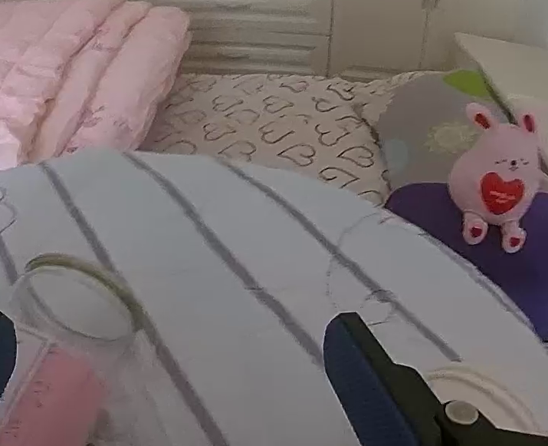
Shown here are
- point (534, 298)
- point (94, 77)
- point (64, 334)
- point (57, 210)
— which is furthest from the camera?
point (94, 77)

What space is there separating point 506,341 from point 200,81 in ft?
4.385

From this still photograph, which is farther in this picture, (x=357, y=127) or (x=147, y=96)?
(x=357, y=127)

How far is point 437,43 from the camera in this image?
1.782 metres

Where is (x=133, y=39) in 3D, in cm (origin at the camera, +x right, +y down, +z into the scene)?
(-36.1, -49.1, 115.6)

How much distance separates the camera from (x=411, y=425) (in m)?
0.079

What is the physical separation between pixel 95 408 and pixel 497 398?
166 mm

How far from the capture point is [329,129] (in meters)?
1.235

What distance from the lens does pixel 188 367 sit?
9.44 inches

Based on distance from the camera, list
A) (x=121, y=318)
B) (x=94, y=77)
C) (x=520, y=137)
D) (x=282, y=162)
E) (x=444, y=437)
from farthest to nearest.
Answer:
1. (x=282, y=162)
2. (x=94, y=77)
3. (x=520, y=137)
4. (x=121, y=318)
5. (x=444, y=437)

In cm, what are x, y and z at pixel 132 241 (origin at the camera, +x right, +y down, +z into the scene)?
(-9.3, 1.3, 30.4)

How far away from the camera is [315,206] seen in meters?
0.345

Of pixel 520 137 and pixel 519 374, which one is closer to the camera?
pixel 519 374

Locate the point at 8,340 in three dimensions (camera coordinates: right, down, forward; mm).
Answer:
(-62, 29, 97)

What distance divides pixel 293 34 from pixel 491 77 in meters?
0.876

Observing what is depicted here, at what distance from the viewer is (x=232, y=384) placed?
0.235 metres

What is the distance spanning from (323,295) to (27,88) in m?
0.823

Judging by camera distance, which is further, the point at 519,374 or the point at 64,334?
the point at 519,374

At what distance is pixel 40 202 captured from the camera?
32.3cm

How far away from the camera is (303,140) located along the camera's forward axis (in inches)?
47.44

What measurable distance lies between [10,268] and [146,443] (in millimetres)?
153

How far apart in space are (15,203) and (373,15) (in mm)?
1730

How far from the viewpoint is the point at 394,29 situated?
69.38 inches
